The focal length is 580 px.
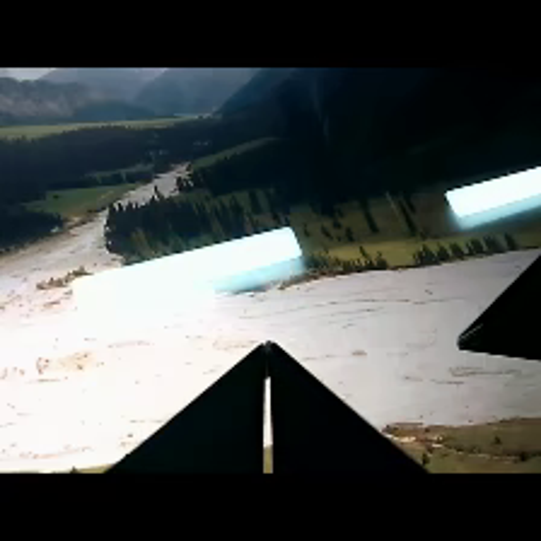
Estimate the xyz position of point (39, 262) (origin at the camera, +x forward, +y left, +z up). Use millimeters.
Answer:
(552, 202, 17)

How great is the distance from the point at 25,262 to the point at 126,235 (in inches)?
3.96

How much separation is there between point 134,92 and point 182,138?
81mm

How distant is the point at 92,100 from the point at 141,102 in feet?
0.181

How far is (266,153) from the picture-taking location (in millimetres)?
672

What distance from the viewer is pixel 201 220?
2.002 ft

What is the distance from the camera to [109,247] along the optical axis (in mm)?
580

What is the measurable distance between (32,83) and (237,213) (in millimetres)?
271

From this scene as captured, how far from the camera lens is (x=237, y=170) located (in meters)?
0.653

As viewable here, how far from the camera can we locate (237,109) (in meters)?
0.697

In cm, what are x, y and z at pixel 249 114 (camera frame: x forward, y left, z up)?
(69.4, 0.3, 19.8)

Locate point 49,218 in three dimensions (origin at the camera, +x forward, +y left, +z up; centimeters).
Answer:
(57.9, 20.2, 6.1)

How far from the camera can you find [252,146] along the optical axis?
0.673 meters

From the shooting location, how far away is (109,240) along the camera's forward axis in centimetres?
58.2

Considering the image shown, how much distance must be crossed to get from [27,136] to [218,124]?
21.2cm

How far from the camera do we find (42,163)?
60.7cm

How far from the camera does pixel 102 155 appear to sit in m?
0.632
